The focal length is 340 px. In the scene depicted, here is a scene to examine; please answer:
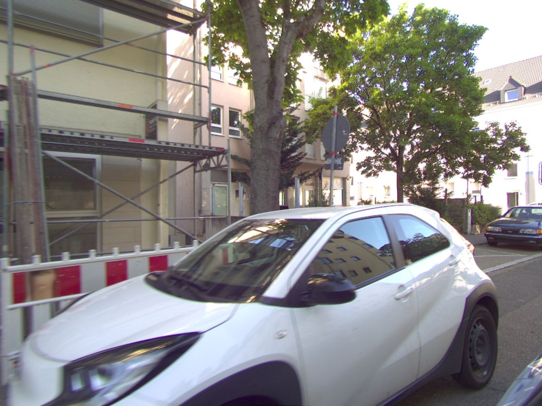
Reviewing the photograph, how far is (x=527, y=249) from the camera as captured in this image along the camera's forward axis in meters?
10.4

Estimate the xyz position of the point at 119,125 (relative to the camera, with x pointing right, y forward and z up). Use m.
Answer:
(-3.02, 6.63, 1.48)

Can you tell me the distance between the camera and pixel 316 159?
2021 cm

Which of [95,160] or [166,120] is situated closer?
[95,160]

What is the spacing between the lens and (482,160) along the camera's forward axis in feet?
51.7

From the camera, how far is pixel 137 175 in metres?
6.82

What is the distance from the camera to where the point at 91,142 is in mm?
5533

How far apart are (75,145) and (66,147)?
1.07 feet

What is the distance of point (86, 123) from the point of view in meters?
6.29

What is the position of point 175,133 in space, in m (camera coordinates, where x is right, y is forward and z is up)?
(-5.20, 18.26, 3.65)

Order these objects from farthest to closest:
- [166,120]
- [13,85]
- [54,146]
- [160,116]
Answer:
[166,120]
[160,116]
[54,146]
[13,85]

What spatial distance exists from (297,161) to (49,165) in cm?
1173

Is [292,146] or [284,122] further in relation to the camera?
[292,146]

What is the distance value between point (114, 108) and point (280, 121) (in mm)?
2929

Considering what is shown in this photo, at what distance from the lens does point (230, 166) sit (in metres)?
5.85

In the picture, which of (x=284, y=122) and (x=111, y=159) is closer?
(x=284, y=122)

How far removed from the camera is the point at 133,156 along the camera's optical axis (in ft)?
22.2

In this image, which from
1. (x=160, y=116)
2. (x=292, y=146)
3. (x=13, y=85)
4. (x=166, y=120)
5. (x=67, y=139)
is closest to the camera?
(x=13, y=85)

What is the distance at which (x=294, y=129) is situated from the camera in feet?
52.6

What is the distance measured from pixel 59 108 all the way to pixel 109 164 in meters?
1.25

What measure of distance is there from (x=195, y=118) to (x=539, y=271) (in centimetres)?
800

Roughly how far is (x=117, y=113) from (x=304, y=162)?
14880 millimetres

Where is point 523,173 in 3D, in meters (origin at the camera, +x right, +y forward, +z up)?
(24.69, 33.09, 2.81)
